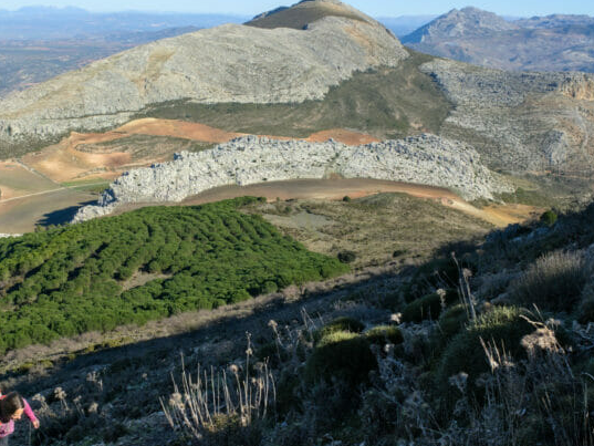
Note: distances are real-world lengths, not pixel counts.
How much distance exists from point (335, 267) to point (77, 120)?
59.3m

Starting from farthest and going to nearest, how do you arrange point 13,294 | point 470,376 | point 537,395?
1. point 13,294
2. point 470,376
3. point 537,395

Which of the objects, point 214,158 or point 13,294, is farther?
point 214,158

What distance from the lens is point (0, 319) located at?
23729 mm

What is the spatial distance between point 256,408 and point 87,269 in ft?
83.2

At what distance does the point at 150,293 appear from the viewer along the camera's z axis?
2642cm

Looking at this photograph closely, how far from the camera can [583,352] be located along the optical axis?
581 cm

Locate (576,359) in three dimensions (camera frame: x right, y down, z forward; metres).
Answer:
(2.59, 1.27, 5.71)

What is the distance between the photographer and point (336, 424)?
6499mm

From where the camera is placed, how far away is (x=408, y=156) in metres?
61.3

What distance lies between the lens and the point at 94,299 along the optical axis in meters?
26.2

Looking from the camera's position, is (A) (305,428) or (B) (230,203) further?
(B) (230,203)

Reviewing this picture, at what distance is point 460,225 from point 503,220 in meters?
7.60

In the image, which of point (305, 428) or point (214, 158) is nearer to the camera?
point (305, 428)

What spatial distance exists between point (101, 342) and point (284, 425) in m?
15.3

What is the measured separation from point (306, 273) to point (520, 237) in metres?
10.1

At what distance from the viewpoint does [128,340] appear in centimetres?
2022

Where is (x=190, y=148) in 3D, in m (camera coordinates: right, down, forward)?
(-13.35, -9.21, 69.81)

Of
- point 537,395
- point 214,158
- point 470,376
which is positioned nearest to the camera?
point 537,395

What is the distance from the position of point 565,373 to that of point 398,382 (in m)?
1.60

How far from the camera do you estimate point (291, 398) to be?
758 centimetres

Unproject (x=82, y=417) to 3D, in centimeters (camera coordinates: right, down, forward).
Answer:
(-343, 310, 882)

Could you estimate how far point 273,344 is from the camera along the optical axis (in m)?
10.9
